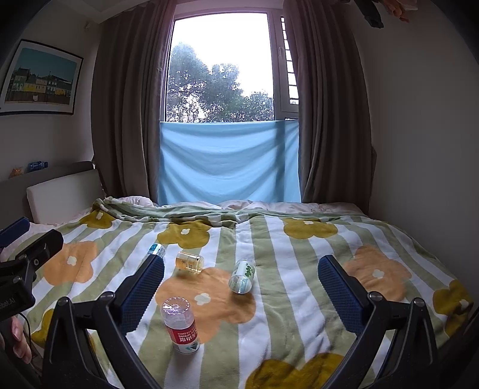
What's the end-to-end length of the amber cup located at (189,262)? The true length of the amber cup located at (189,262), not its pixel size, is 9.0cm.
